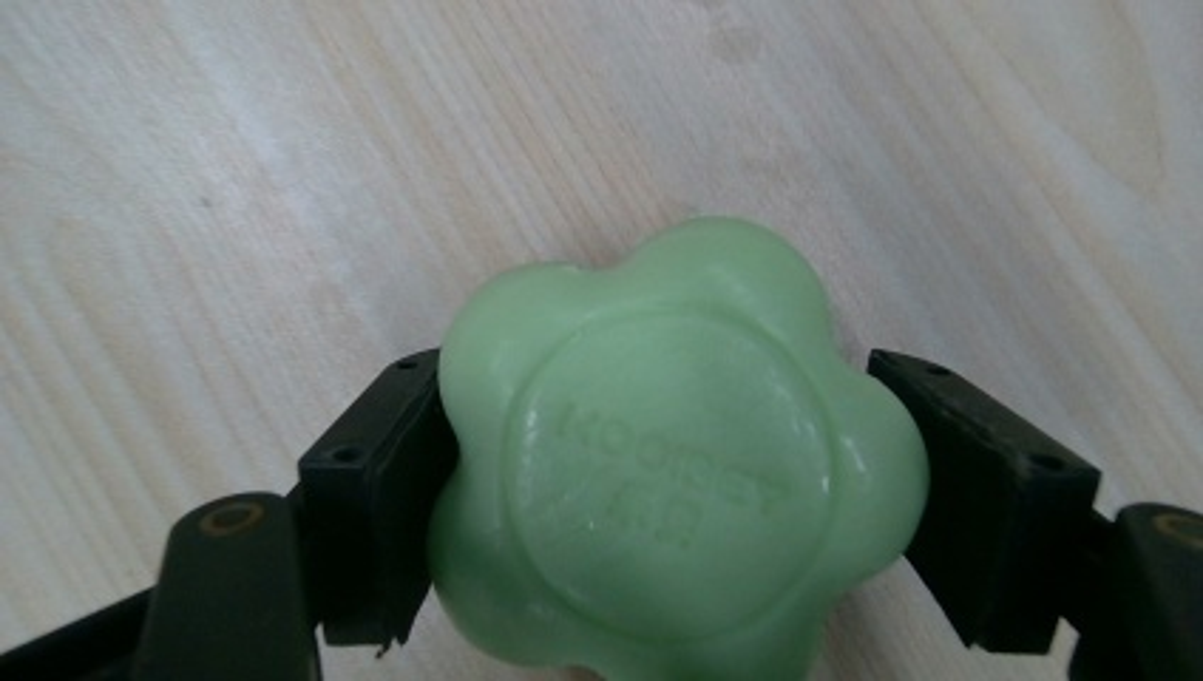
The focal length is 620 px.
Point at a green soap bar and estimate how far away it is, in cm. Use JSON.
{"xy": [688, 489], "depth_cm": 6.5}
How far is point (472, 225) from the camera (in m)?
0.104
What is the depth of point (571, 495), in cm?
6.7
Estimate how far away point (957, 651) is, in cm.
11.0
